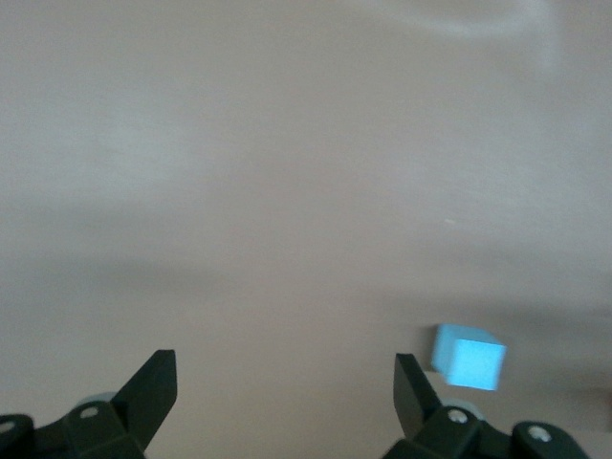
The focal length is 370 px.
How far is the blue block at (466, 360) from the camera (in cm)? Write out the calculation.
True size ≈ 8.0 cm
Edges: (463, 386), (472, 327)
Size in pixels = √((472 - 463)² + (386 - 327)²) = 60 px
Distance from the camera = focal length · true size / size in pixels = 370 · 8.0 / 60 = 49.3 cm
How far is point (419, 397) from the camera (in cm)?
11.8
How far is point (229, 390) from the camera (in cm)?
51.5
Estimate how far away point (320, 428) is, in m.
0.517
